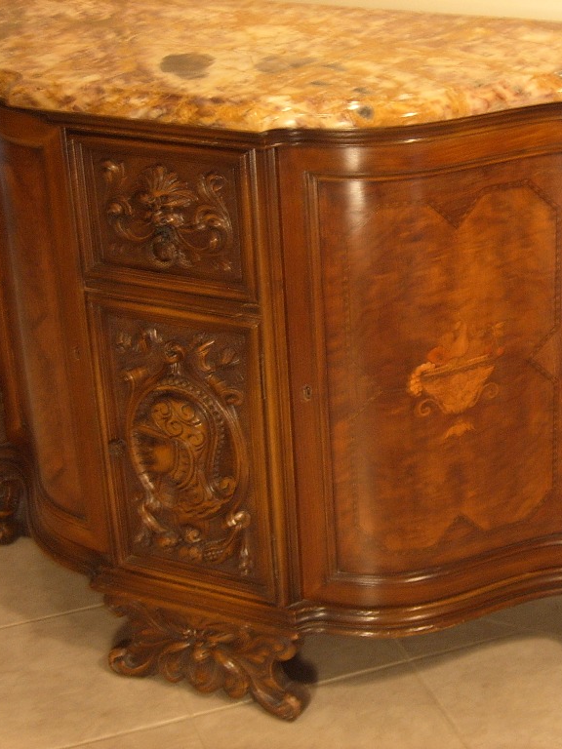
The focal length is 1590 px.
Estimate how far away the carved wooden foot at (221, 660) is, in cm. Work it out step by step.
Opposite edges: (108, 655), (309, 697)
Real size ≈ 29.6 cm
Size in the image = √((309 - 108)² + (697 - 655)²) = 205 px
Distance = focal length · real size / size in the image = 1590 · 29.6 / 205 = 229.6 cm
